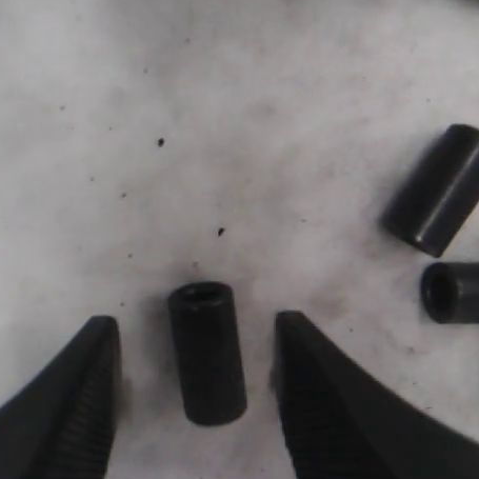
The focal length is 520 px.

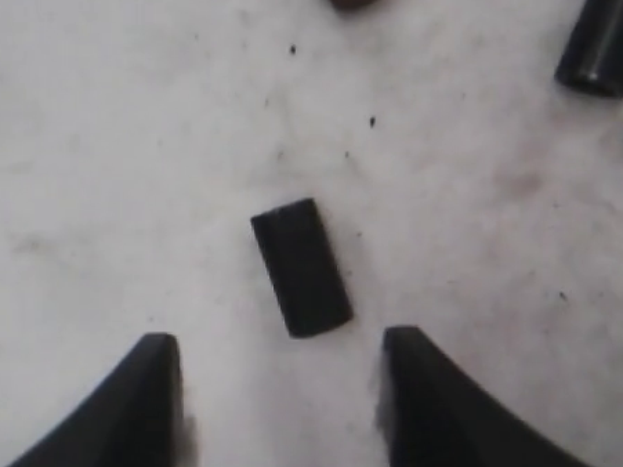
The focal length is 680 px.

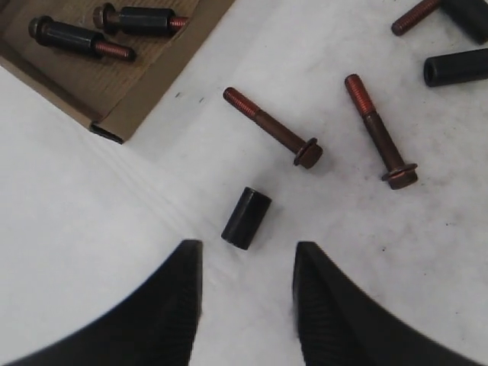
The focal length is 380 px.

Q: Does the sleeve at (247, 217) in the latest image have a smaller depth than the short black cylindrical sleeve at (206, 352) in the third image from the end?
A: Nope
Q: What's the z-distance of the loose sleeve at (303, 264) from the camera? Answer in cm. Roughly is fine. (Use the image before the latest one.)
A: Approx. 17 cm
